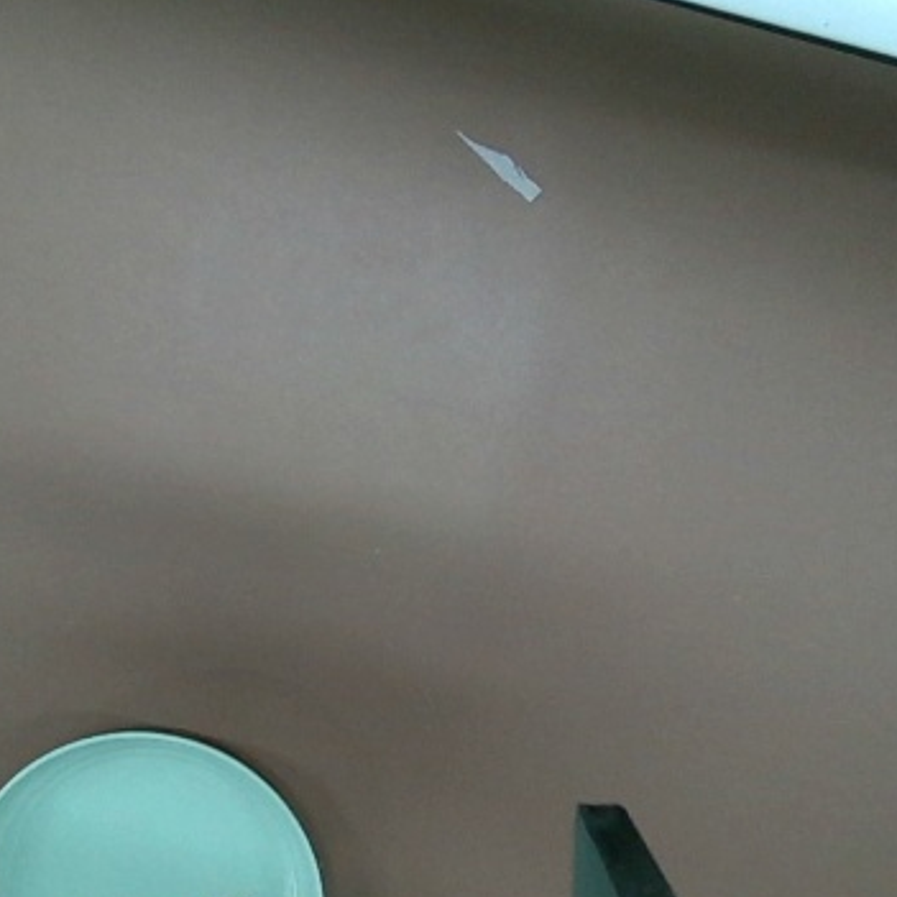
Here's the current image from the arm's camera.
Is the paper scrap at pixel (512,175) leftwards compared to the claw?
a) Yes b) No
=> b)
Does the hand have to go higher or lower in its camera image to point at the paper scrap at pixel (512,175)?
a) down b) up
=> b)
Along the line the hand is pointing, how far ahead of the fingertips does the paper scrap at pixel (512,175) lie?
a) 38 cm b) 25 cm
=> a)
